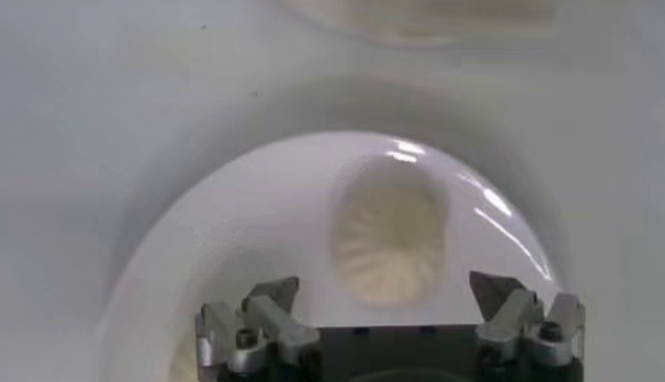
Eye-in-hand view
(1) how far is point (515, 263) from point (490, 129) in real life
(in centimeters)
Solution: Around 10 cm
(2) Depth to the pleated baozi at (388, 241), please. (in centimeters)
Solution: Around 30 cm
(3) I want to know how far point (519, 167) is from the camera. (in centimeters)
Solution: Around 35 cm
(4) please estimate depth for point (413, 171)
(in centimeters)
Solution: Around 32 cm
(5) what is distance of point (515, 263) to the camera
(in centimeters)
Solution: Around 32 cm
